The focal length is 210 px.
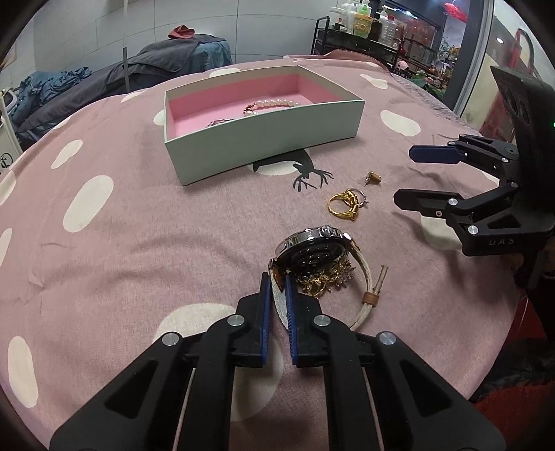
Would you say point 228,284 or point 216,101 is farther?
point 216,101

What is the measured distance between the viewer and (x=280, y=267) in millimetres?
114

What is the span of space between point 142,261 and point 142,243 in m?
0.014

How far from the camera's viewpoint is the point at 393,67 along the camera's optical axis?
0.678 metres

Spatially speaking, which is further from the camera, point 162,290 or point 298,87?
point 298,87

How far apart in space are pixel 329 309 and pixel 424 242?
0.096 metres

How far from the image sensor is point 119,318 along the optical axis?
9.4 centimetres

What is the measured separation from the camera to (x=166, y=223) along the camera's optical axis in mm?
144

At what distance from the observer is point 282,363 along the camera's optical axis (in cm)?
8.9

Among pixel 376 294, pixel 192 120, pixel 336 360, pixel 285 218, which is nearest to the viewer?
pixel 336 360

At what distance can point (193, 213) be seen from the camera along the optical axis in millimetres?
154

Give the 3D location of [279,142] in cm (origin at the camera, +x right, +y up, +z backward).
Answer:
(0.3, 7.7, -18.9)

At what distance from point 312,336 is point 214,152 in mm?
154

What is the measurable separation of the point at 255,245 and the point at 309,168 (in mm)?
95

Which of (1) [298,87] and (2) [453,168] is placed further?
(1) [298,87]

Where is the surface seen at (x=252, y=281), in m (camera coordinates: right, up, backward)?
(-0.014, -0.034, -0.123)

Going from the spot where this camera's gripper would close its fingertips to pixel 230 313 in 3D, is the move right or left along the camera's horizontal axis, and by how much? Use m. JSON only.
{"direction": "left", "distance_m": 0.026}

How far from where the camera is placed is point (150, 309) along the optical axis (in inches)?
4.04

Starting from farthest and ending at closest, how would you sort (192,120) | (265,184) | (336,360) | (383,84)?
(383,84), (192,120), (265,184), (336,360)

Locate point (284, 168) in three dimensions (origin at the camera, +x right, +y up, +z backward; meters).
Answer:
(0.007, 0.052, -0.193)

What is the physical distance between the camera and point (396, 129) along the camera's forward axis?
9.50 inches

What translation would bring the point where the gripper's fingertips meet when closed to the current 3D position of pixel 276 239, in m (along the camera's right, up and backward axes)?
(0.000, 0.024, -0.013)

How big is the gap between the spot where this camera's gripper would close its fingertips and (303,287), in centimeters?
2.1

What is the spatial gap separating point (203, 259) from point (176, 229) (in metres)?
0.034

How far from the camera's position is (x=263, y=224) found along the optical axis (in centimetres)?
15.2

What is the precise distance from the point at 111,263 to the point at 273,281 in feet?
0.381

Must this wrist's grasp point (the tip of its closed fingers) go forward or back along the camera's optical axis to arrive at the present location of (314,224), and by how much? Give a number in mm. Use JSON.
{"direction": "forward", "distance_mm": 23}
